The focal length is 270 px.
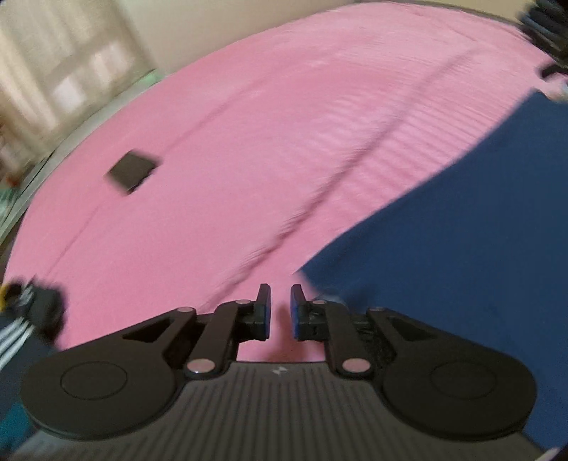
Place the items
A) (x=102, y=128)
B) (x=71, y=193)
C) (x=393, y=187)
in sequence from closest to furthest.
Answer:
(x=393, y=187)
(x=71, y=193)
(x=102, y=128)

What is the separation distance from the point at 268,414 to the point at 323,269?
129 mm

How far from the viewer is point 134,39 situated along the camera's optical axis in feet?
3.643

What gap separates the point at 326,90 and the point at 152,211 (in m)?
0.287

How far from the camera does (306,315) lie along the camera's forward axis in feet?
0.318

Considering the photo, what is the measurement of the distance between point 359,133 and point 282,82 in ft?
0.762

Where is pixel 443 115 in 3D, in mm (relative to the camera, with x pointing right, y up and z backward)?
(184, 122, -235)

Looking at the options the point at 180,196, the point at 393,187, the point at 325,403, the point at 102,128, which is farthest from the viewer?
the point at 102,128

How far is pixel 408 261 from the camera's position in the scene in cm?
15.5

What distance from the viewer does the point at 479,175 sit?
170mm

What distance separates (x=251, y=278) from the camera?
0.630 feet

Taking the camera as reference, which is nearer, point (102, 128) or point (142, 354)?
point (142, 354)

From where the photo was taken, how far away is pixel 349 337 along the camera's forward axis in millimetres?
74

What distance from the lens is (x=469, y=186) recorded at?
0.550 ft

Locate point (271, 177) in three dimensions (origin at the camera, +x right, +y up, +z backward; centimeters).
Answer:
(-0.9, 4.5, -25.5)

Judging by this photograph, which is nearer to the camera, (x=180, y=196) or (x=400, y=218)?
(x=400, y=218)

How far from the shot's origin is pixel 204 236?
235 millimetres

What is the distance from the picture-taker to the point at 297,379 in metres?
0.057

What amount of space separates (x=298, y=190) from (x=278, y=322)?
11.9cm

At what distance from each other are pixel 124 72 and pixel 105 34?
0.318 metres

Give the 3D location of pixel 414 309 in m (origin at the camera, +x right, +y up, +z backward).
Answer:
(0.080, -0.052, -0.136)

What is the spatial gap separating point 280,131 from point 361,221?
172 millimetres

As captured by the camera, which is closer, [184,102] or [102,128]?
[184,102]
